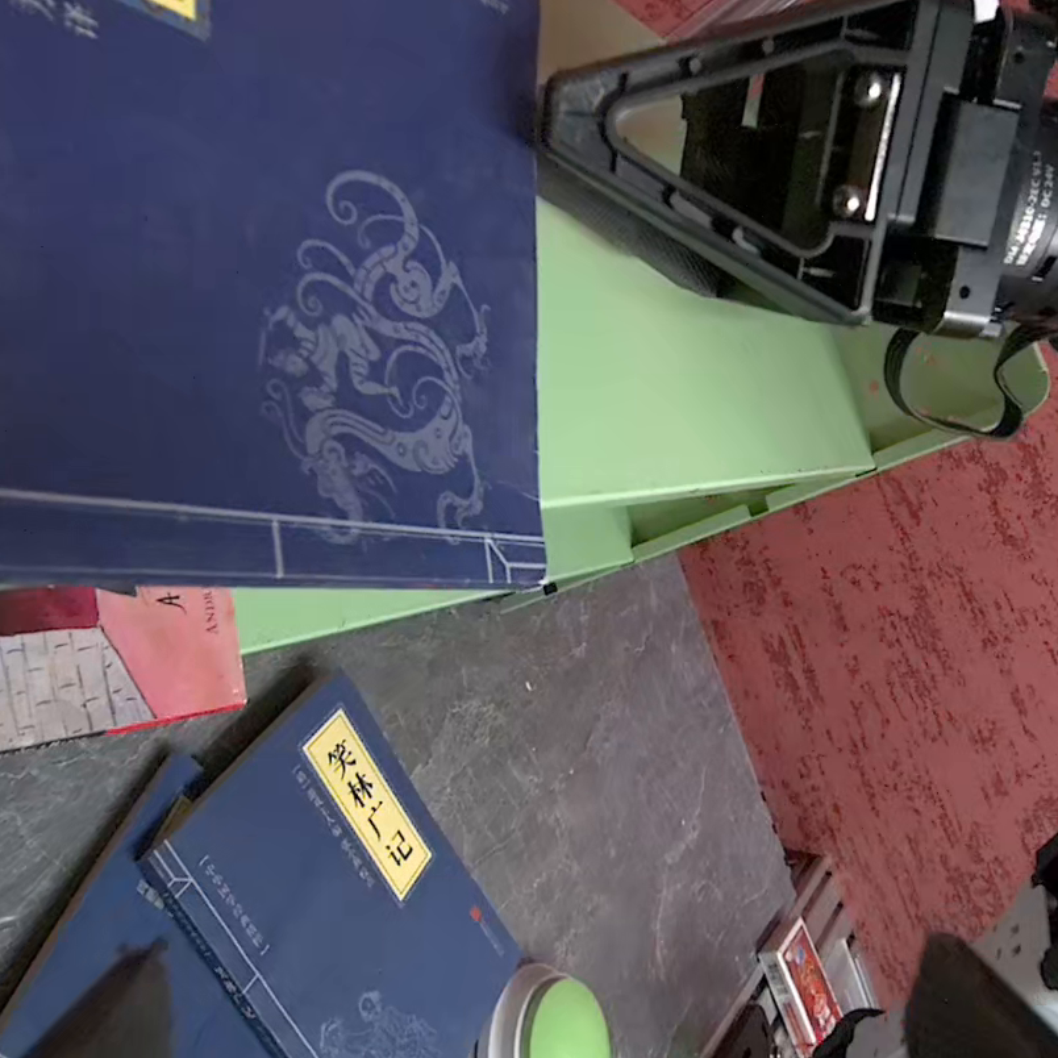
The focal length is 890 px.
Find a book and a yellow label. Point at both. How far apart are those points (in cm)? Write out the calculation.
Book: at (329, 903), depth ≈ 41.8 cm
Yellow label: at (337, 755), depth ≈ 44.9 cm
Gap in the image plane ≈ 5.6 cm
Depth gap = 44.9 - 41.8 = 3.1 cm
Total distance = √(gap in the image plane² + depth gap²) = √(5.6² + 3.1²) = 6.4 cm
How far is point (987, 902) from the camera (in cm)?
79.7
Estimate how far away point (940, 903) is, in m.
0.819
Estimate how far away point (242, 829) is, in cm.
39.8
